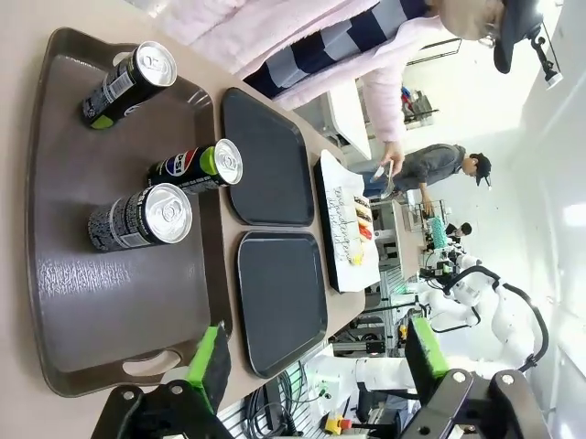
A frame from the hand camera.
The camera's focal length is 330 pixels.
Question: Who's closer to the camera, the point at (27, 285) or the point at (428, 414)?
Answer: The point at (428, 414)

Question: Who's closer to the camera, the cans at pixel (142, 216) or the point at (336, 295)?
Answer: The cans at pixel (142, 216)

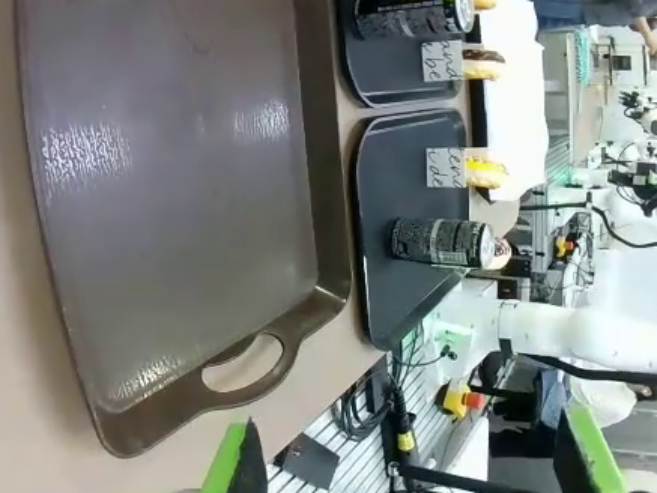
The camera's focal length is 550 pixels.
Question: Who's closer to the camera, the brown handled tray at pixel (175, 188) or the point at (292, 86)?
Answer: The brown handled tray at pixel (175, 188)

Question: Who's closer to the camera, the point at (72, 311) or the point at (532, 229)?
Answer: The point at (72, 311)

